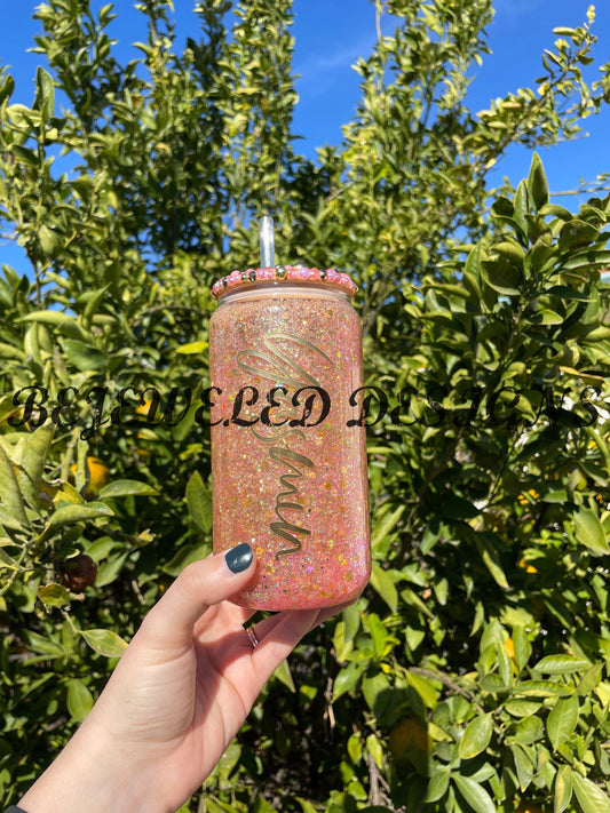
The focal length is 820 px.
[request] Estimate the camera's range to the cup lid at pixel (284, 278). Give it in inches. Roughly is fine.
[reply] 16
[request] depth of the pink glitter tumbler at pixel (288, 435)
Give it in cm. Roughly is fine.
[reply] 39
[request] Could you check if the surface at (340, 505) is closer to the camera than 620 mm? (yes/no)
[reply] yes
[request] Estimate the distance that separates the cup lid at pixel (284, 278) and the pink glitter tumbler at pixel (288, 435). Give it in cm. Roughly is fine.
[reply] 8
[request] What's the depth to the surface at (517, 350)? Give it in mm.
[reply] 529
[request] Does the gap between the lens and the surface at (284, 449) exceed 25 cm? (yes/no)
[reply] yes
